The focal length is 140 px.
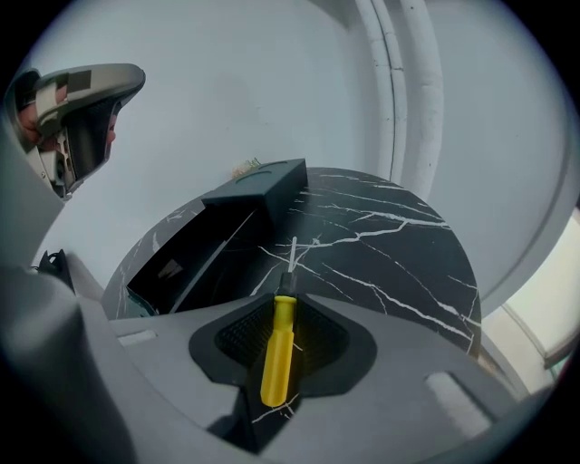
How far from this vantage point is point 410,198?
0.718 ft

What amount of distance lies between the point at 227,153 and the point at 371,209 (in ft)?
1.879

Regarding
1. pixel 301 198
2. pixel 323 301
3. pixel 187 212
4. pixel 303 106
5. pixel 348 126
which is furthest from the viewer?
pixel 348 126

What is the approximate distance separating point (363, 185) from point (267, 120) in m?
0.493

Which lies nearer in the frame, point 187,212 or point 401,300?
point 401,300

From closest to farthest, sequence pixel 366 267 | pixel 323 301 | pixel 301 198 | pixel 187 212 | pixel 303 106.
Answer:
pixel 323 301, pixel 366 267, pixel 301 198, pixel 187 212, pixel 303 106

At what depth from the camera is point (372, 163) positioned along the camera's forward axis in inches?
29.63

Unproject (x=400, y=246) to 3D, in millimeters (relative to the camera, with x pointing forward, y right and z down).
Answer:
(142, 138, 20)

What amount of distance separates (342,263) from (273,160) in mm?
589

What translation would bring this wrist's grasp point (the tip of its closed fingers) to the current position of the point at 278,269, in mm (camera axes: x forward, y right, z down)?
(50, -5, -7)

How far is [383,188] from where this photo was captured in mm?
266

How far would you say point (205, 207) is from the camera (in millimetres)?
237

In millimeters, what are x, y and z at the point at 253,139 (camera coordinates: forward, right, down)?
(514, -151, -390)

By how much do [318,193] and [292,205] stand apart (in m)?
0.073

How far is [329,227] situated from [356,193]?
0.442 ft

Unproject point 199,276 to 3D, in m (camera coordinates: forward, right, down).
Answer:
(0.107, -0.080, 0.042)

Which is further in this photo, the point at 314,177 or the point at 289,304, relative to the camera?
the point at 314,177

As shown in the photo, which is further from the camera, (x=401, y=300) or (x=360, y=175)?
(x=360, y=175)

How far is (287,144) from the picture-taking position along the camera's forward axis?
1.892 ft

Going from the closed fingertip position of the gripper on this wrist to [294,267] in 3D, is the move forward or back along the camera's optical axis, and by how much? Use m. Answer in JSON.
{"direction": "forward", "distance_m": 0.046}

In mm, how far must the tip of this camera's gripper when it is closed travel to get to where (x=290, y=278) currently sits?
17

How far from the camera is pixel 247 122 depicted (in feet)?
1.544

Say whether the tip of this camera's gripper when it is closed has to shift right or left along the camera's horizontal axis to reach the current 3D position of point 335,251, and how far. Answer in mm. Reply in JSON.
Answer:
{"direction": "right", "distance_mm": 64}

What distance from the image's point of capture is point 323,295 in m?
0.120

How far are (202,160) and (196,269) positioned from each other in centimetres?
50.4

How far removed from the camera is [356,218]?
0.201m

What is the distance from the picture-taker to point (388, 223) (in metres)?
0.178
